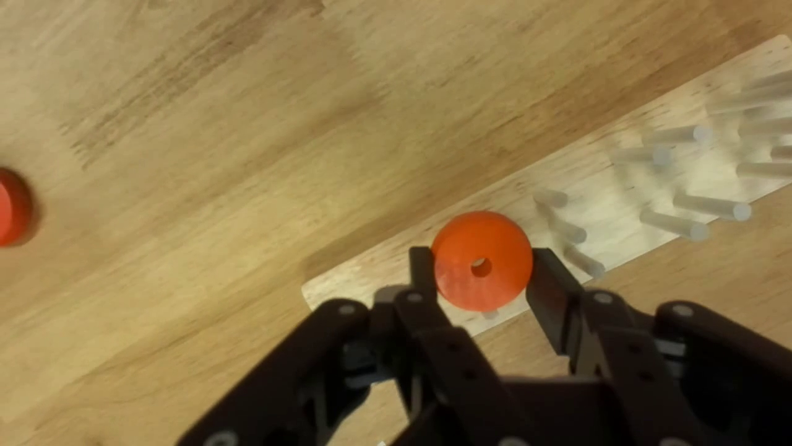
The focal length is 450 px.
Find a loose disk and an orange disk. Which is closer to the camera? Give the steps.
Loose disk: at (13, 207), depth ≈ 20.0 cm
Orange disk: at (482, 242), depth ≈ 15.8 cm
Compare the depths: 15.8 < 20.0
Closer to the camera: orange disk
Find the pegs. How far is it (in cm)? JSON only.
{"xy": [711, 206], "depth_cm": 17.2}
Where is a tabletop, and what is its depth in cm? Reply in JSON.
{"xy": [217, 93], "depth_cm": 19.8}
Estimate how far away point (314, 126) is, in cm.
19.7
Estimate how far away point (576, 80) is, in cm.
18.9
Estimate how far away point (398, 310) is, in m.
0.121
